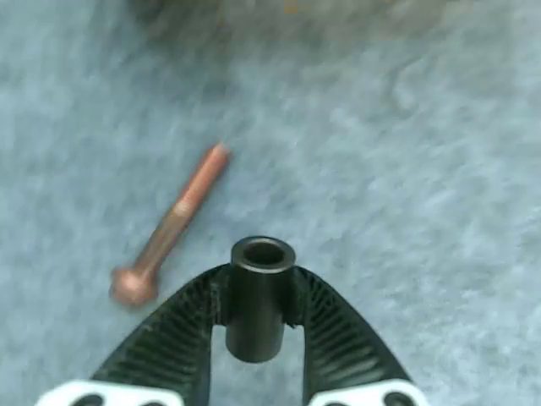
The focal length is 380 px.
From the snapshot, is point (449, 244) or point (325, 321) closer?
point (325, 321)

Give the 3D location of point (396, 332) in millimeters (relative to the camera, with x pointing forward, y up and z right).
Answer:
(150, -51, 46)

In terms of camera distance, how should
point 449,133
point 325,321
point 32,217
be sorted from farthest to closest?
1. point 32,217
2. point 449,133
3. point 325,321

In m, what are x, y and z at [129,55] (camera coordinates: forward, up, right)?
(0.154, 0.059, -0.060)

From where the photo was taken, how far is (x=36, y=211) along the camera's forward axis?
164 mm

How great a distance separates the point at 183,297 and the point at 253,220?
0.06 metres

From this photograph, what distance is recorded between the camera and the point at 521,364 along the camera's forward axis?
146 millimetres

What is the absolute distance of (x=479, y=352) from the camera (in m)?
0.15

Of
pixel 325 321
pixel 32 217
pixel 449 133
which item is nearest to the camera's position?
pixel 325 321

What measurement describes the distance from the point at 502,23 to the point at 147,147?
142mm

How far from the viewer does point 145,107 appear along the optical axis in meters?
0.15

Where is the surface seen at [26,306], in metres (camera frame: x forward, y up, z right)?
(0.169, -0.046, -0.112)

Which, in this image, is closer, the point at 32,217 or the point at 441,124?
the point at 441,124

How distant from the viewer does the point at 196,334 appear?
0.302ft

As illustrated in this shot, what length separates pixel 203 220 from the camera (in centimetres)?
15.6

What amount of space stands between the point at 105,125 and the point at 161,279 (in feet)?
0.22

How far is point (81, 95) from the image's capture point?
15.7 centimetres

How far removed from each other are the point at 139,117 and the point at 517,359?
0.18 meters

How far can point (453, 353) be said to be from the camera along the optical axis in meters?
0.15

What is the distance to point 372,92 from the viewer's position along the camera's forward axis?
144 millimetres

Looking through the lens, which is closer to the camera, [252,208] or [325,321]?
[325,321]

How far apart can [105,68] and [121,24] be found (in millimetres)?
19

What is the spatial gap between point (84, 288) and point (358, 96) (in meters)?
0.14
